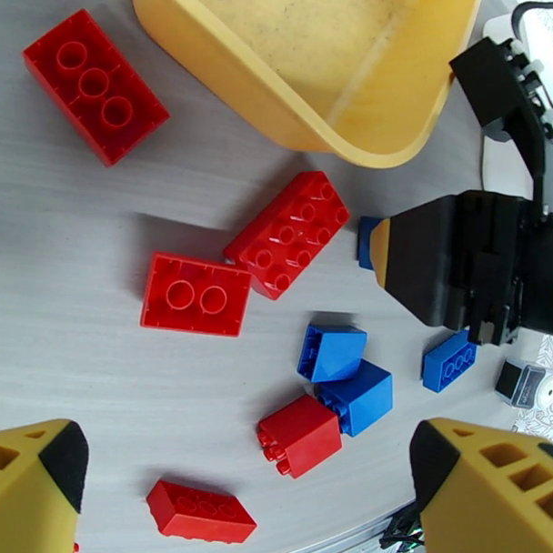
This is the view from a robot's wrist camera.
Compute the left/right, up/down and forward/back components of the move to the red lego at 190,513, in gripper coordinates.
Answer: left by 2.9 cm; down by 12.2 cm; forward by 3.9 cm
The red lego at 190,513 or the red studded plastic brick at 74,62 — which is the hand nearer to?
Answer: the red lego
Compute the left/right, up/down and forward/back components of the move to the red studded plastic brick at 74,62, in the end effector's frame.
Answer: left by 6.9 cm; up by 10.0 cm; forward by 9.6 cm
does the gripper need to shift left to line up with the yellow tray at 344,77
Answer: nope
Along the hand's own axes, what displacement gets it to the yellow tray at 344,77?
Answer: right by 6.3 cm; up by 9.2 cm; forward by 17.6 cm
